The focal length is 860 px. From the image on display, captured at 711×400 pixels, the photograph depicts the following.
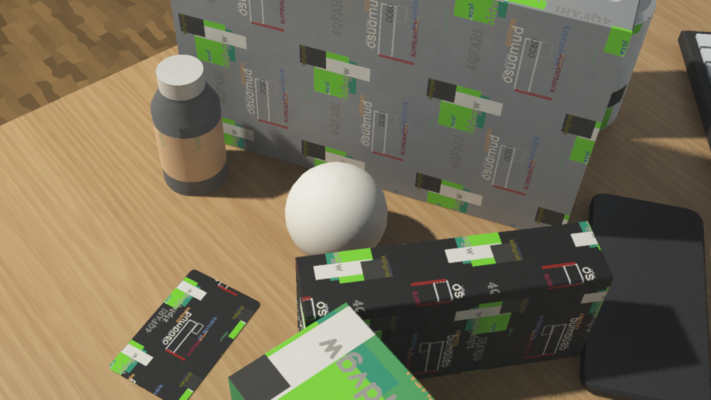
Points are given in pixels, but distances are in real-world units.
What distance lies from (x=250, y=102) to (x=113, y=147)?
4.57 inches

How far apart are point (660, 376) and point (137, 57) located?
142.3 cm

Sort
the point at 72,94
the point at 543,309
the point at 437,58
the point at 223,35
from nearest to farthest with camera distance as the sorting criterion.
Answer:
the point at 543,309
the point at 437,58
the point at 223,35
the point at 72,94

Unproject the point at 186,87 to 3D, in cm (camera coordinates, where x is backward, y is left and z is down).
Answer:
(-54.3, 10.7, -7.1)

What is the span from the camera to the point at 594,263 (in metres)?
0.474

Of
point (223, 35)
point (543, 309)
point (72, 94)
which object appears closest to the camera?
point (543, 309)

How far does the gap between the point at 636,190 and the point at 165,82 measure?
342mm

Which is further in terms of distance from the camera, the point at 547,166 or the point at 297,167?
the point at 297,167

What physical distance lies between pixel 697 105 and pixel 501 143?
230 mm

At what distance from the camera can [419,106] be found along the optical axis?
0.547 m

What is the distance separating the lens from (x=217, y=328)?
0.537 m

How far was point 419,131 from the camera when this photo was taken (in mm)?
563

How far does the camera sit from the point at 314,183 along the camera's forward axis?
0.535 meters

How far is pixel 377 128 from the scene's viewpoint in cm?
57.4

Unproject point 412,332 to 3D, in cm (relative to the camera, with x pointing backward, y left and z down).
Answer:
(-47.5, -3.1, 7.3)

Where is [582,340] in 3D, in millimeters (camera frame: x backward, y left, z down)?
(-518, -137, 85)

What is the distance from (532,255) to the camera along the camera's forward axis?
47.6 centimetres

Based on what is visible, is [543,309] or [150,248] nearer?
[543,309]

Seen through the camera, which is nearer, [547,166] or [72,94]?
[547,166]

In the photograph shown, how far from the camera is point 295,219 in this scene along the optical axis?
21.15 inches

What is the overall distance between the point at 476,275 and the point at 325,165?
0.133 m

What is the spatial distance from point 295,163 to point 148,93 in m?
0.140

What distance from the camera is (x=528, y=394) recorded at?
0.515 meters
